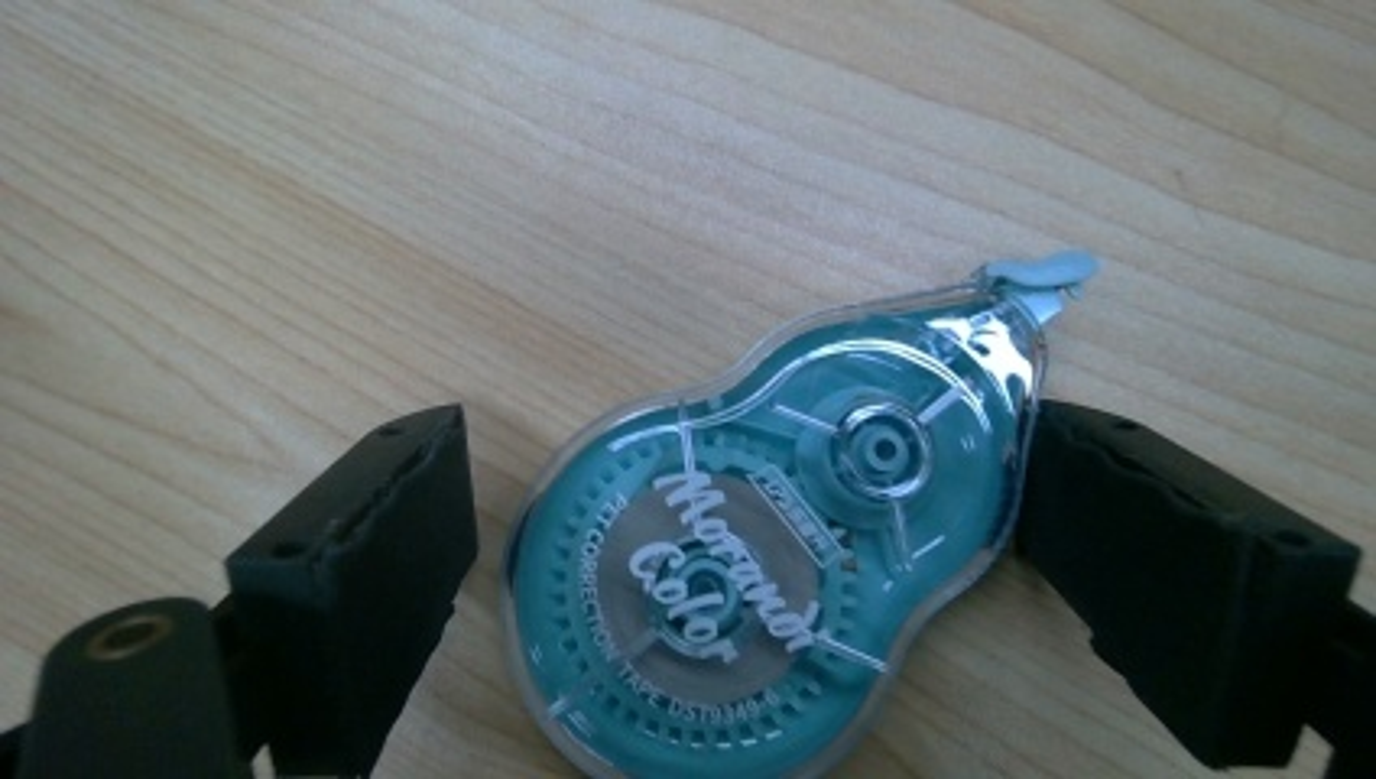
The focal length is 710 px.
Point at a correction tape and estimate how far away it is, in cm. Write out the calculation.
Location: (770, 511)
Endpoints: (523, 686), (1027, 439)
Size in pixels = sqrt((1027 - 523)^2 + (686 - 439)^2) = 561 px
Real size ≈ 6.8 cm
Distance = focal length * real size / size in pixels = 710 * 6.8 / 561 = 8.6 cm
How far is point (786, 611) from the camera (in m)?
0.084
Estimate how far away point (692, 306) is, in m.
0.107
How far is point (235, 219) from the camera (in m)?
0.109
